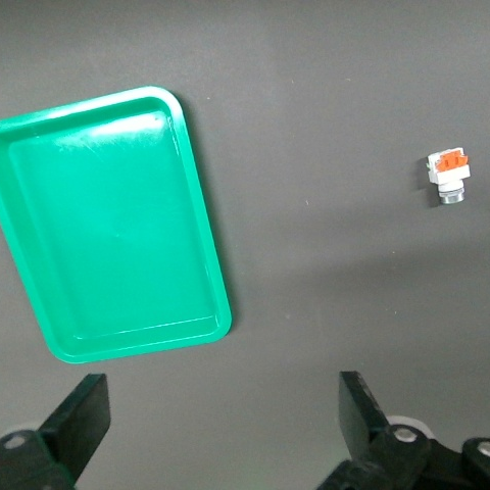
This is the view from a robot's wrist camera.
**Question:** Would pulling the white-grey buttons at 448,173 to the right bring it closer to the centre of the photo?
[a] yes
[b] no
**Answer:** b

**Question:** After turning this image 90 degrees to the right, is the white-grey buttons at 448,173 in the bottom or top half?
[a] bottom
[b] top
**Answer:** a

